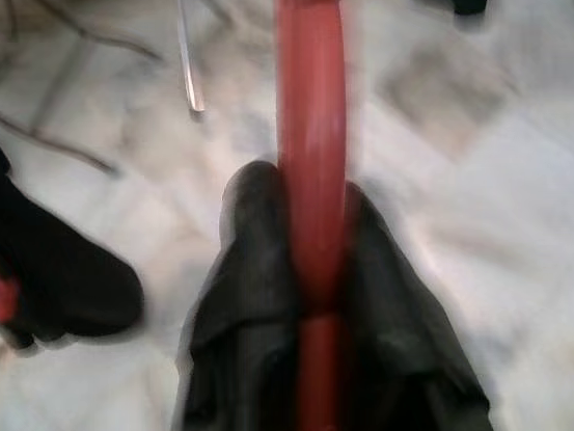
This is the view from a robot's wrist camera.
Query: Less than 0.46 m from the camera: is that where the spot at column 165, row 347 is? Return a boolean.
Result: False
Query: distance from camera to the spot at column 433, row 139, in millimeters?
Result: Estimated at 1039 mm.
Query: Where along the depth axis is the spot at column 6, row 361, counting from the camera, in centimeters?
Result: Its depth is about 92.8 cm.
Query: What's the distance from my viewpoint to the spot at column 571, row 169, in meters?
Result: It's about 0.927 m away.
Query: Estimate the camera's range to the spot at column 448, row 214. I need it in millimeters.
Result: I'd estimate 921 mm.
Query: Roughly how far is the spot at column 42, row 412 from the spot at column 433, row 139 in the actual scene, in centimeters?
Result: I'd say 107.3 cm.
